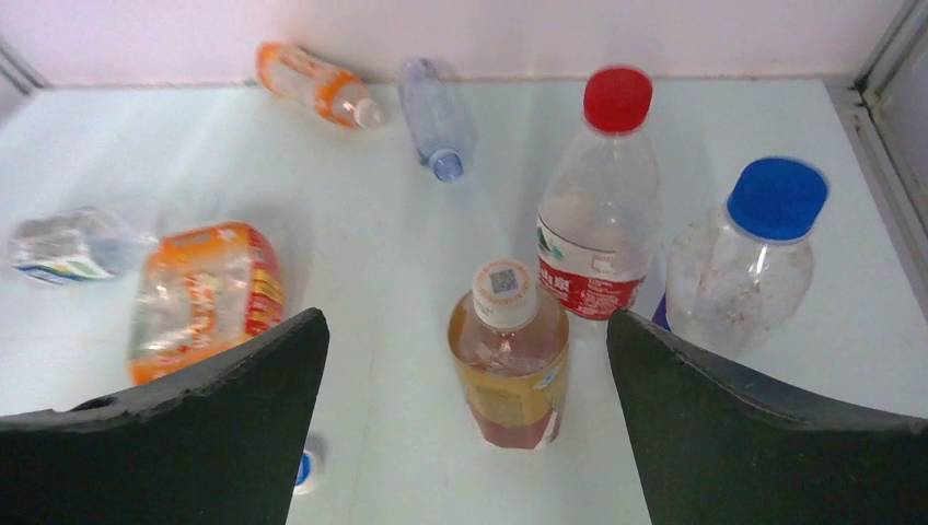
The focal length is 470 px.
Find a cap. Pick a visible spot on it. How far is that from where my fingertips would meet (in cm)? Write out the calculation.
Where the fingertips would meet: at (465, 320), depth ~ 14.9 cm
Cap: at (778, 197), depth ~ 17.4 cm
Ahead = object depth - fingertip depth = 17.4 - 14.9 = 2.5 cm
Right of the fingertips ~ 11.7 cm
Down from the fingertips ~ -4.2 cm
Straight-line distance = sqrt(ahead**2 + right**2 + down**2) = sqrt(2.5**2 + 11.7**2 + (-4.2)**2) = 12.7 cm
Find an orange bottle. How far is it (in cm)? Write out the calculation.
Location: (301, 79)
Edges: (310, 106), (330, 64)
Span in the image = sqrt((330 - 310)**2 + (106 - 64)**2) = 47 px
True span ~ 5.6 cm
Depth = focal length * true span / span in the image = 470 * 5.6 / 47 = 56.0 cm
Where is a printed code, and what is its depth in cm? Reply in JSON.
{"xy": [503, 283], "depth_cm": 21.9}
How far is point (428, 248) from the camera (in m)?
0.464
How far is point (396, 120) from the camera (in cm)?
57.8
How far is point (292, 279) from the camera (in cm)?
46.3
